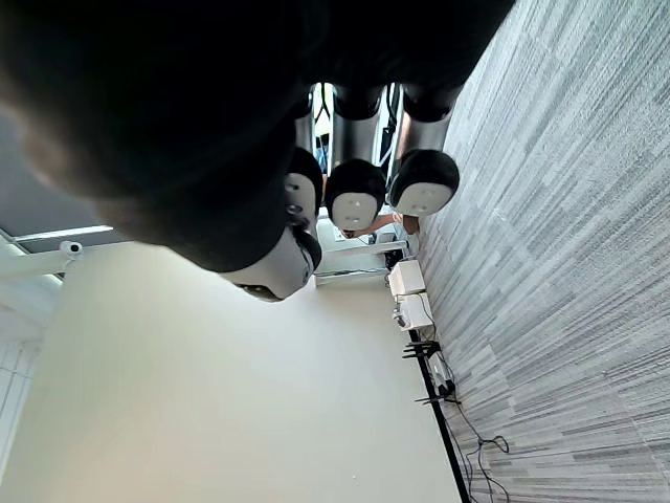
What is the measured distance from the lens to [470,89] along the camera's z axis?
1.04m

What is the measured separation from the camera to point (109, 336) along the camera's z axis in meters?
1.99

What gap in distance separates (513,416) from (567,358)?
36.7 centimetres

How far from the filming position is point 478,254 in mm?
1137

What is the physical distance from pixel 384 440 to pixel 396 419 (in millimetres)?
120

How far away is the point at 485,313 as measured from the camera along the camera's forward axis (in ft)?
3.79

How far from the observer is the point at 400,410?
170.7 cm

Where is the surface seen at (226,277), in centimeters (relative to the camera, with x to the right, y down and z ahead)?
(-3.0, 0.4, 9.5)

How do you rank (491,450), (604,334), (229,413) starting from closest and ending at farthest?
(604,334) → (491,450) → (229,413)

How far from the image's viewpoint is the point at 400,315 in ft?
5.90

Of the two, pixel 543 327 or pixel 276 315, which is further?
pixel 276 315

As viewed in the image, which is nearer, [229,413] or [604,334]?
[604,334]

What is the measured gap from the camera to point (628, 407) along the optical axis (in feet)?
2.24

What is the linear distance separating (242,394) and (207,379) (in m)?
0.23

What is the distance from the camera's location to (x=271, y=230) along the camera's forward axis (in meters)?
0.08

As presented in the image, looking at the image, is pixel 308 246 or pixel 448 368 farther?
pixel 448 368

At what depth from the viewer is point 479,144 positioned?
104.2 centimetres

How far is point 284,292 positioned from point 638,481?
1.03m

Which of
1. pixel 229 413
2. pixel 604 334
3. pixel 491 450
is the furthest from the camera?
pixel 229 413

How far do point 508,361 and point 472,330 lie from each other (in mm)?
205

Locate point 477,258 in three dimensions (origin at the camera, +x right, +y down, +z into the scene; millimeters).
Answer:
(551, -20, 1149)

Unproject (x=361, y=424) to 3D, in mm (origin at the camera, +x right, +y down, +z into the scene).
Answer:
(187, 855, 1677)

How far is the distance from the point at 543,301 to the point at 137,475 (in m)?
2.01
